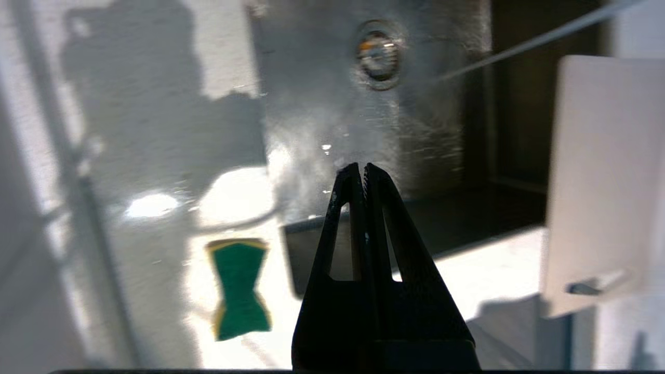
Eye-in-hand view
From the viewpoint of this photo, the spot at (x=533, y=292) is 50.0 cm away.
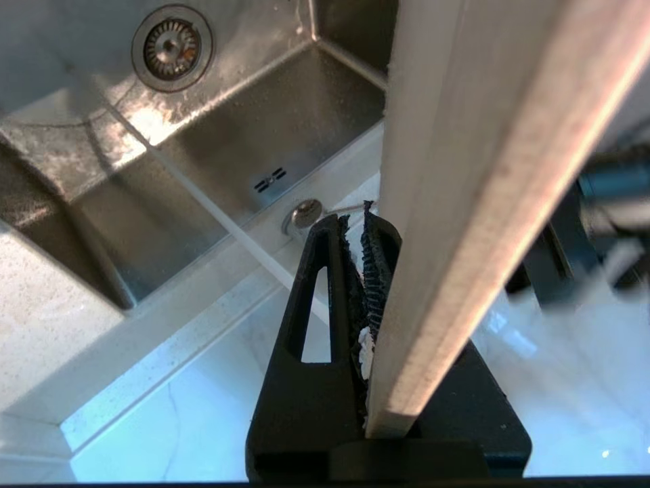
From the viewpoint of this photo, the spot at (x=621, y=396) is 56.1 cm away.
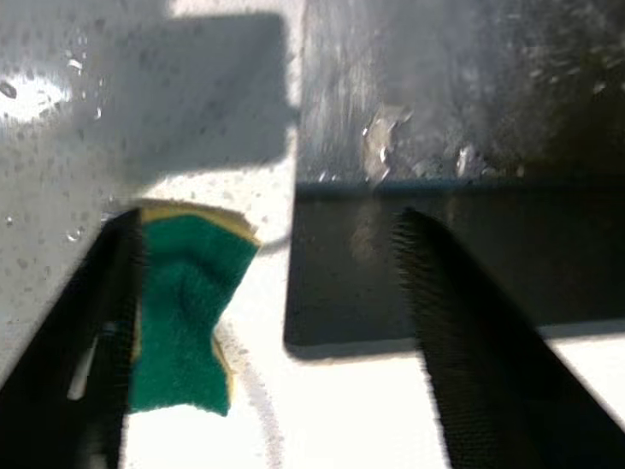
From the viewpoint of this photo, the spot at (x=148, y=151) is 20.7 cm away.
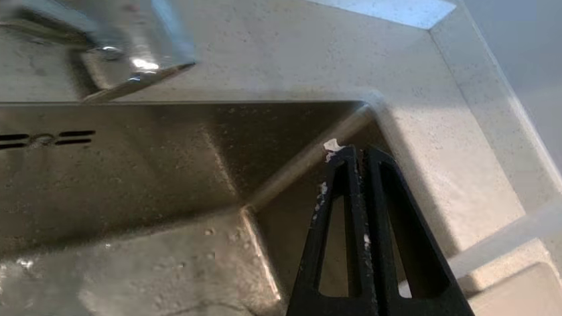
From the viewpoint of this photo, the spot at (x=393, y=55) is 42.4 cm away.
